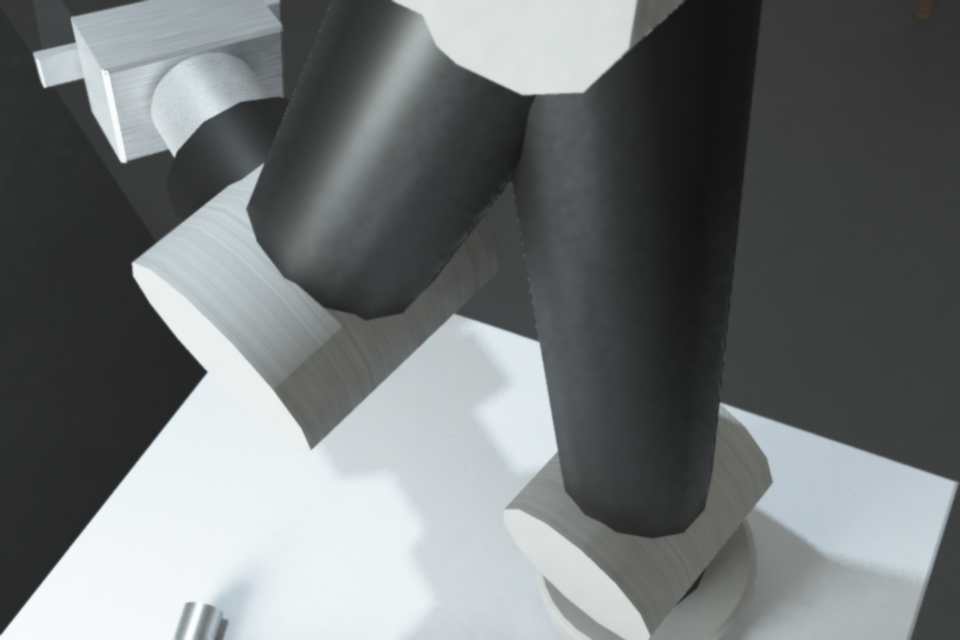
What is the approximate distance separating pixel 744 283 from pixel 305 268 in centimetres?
153.4

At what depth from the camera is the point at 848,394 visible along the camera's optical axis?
5.283ft

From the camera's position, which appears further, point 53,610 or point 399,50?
point 53,610

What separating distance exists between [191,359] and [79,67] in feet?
2.19

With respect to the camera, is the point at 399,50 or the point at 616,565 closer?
the point at 399,50

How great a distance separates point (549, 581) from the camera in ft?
1.97

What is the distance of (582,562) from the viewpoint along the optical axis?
19.69 inches

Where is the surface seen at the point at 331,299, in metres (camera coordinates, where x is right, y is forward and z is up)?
(-0.054, 0.358, 0.007)

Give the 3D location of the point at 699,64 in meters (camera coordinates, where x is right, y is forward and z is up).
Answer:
(0.057, 0.255, 0.066)

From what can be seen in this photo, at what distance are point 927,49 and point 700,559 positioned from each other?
1883mm

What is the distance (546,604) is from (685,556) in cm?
12.3

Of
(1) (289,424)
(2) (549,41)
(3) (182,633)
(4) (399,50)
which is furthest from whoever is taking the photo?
(3) (182,633)

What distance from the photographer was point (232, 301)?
35.2 centimetres

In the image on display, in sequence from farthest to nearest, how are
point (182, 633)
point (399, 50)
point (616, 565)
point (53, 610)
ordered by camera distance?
1. point (53, 610)
2. point (182, 633)
3. point (616, 565)
4. point (399, 50)

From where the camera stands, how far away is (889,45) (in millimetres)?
2091

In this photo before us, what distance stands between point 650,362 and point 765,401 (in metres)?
1.34

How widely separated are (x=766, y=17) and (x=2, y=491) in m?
1.89

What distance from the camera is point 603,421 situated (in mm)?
404

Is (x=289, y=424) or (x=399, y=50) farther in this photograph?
(x=289, y=424)

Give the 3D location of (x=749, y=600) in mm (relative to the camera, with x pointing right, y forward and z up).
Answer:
(159, 580, -165)

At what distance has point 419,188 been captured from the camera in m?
0.30

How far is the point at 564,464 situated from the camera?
47.7 centimetres

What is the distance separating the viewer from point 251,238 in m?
0.36
